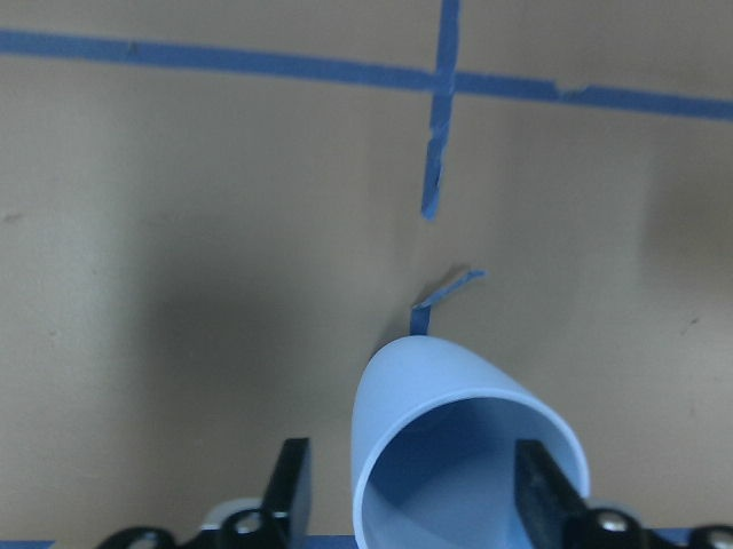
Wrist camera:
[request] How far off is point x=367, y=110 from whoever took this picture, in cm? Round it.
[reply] Measured from the camera, point x=367, y=110 is 25 cm away.
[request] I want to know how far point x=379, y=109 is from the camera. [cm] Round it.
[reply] Relative to the camera, point x=379, y=109 sits at a depth of 25 cm.
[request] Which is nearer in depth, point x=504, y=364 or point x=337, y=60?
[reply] Of point x=337, y=60 and point x=504, y=364, the one nearer the lens is point x=337, y=60.
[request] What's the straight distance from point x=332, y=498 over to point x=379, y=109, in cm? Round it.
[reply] Going straight from point x=332, y=498 to point x=379, y=109 covers 20 cm.
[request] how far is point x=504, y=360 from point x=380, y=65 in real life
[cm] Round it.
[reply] The segment joining point x=380, y=65 and point x=504, y=360 has a length of 16 cm.
